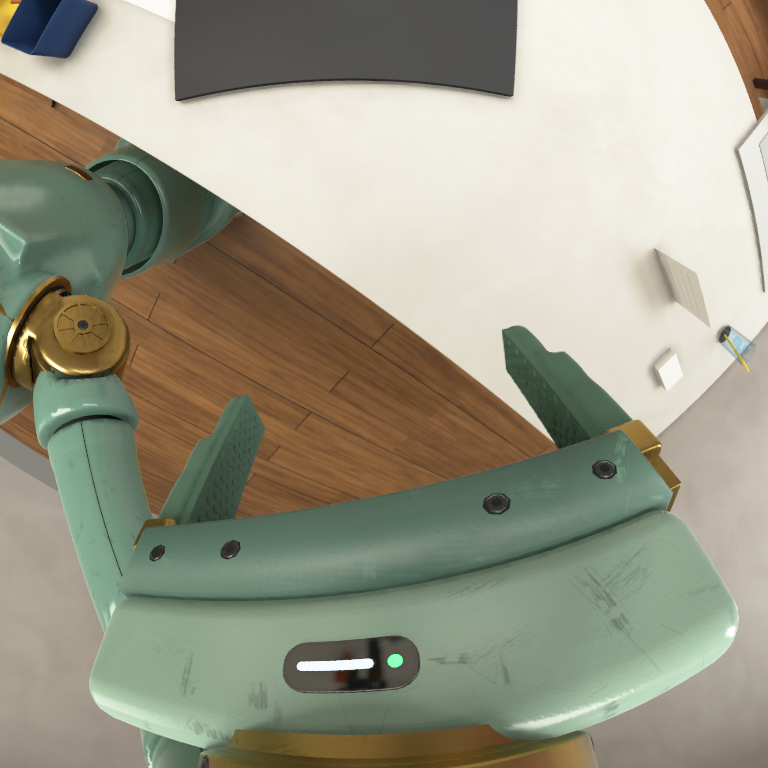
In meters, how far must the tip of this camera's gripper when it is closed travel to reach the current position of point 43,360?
0.294

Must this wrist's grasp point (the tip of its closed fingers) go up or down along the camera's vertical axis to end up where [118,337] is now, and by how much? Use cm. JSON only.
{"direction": "up", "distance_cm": 4.2}

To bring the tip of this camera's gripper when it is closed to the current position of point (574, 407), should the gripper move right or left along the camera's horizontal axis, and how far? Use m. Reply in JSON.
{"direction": "right", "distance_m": 0.056}

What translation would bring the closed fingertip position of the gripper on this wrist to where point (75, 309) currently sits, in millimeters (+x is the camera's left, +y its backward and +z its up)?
(279, -92, 67)

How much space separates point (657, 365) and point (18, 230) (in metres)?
1.207

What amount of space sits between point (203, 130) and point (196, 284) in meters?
1.008

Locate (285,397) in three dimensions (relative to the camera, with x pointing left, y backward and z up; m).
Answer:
(0.462, -1.669, -0.063)

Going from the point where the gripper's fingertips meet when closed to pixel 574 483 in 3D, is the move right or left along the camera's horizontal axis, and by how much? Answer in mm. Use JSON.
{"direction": "right", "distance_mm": 36}

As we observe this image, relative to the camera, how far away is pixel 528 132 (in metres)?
0.438

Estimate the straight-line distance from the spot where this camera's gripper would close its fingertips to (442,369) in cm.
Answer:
155.5

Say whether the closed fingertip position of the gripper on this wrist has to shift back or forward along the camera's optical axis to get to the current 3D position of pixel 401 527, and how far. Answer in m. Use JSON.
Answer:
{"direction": "back", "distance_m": 0.094}

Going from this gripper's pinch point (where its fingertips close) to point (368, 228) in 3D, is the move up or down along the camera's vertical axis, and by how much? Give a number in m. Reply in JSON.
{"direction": "up", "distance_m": 0.235}

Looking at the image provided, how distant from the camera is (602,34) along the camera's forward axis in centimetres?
31.7

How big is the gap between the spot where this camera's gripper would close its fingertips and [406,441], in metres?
1.832

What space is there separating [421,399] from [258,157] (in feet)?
4.774

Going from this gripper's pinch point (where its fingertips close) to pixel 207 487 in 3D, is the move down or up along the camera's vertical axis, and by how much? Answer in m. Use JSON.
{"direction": "down", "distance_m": 0.034}

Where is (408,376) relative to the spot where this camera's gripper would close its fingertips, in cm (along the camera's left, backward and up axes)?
(-11.7, -152.9, 3.4)

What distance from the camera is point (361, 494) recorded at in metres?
2.211

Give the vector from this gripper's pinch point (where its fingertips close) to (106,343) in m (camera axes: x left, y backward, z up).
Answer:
(0.245, -0.106, 0.035)

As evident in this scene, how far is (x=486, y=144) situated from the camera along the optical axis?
0.450 metres
